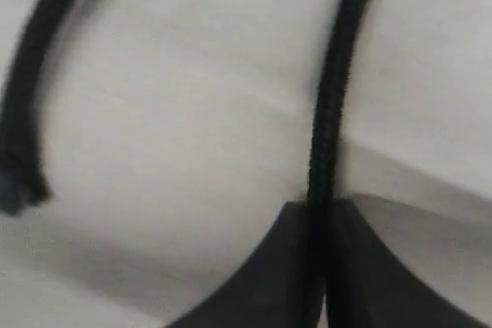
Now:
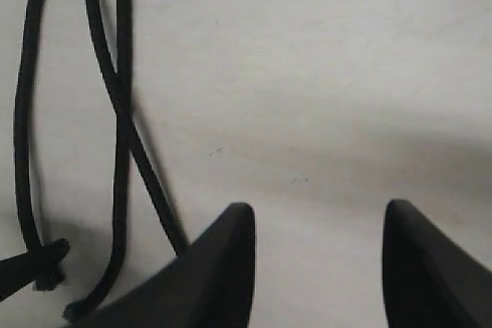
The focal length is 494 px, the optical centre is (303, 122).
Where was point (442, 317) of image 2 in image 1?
on the gripper
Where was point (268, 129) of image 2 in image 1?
out of view
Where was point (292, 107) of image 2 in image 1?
out of view
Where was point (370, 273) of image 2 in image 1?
out of view
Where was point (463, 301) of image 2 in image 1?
on the gripper
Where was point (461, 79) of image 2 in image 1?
out of view
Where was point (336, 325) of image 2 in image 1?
out of view
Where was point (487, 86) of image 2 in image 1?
out of view
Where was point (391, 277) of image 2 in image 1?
on the gripper
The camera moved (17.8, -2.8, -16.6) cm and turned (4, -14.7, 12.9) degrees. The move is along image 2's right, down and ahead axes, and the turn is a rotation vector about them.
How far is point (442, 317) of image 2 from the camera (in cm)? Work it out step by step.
In image 1: it moves with the camera, so can't triangulate
Estimated depth ≈ 7.5 cm
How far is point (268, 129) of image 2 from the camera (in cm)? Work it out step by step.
In image 1: out of view, so can't triangulate
Estimated depth ≈ 23.2 cm
